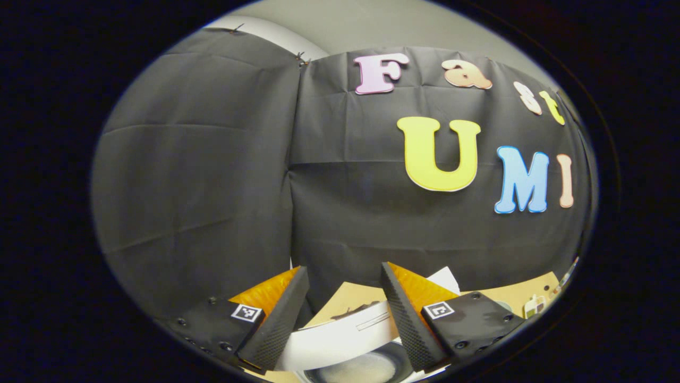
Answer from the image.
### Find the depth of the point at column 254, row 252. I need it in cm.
68.6

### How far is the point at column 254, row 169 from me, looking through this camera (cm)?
67.9

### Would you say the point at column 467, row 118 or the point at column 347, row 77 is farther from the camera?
point at column 347, row 77

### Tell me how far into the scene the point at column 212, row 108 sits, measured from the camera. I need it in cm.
44.6

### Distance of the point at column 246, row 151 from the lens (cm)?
63.5

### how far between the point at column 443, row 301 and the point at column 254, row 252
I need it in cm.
81.3

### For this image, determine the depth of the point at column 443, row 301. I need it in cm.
6.8

